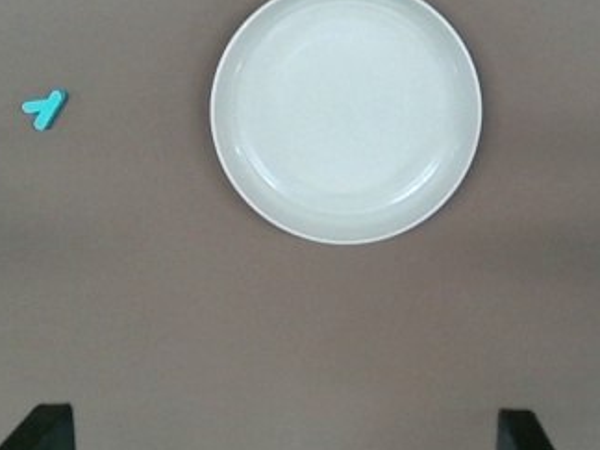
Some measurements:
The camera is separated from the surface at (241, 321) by 60.8 cm.
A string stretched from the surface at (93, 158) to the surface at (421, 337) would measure 30.3 cm.
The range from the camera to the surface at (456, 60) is 50.3 cm.
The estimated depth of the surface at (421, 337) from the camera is 60.3 cm.
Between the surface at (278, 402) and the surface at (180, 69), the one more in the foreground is the surface at (180, 69).
